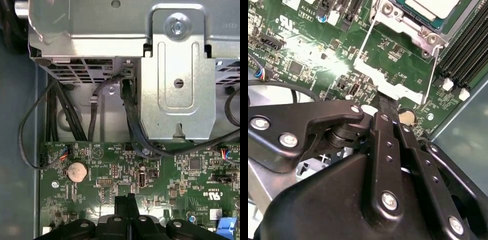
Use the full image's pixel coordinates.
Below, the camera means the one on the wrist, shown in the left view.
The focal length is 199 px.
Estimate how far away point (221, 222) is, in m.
0.199
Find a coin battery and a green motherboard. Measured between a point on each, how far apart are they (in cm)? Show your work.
Coin battery: pixel (75, 171), depth ≈ 20.1 cm
Green motherboard: pixel (105, 165), depth ≈ 20.7 cm
Gap in the image plane ≈ 3.1 cm
Depth gap = 20.7 - 20.1 = 0.6 cm
Straight-line distance = sqrt(gap in the image plane^2 + depth gap^2) = sqrt(3.1^2 + 0.6^2) = 3.2 cm
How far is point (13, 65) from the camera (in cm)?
15.7
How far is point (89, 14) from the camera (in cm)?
12.7
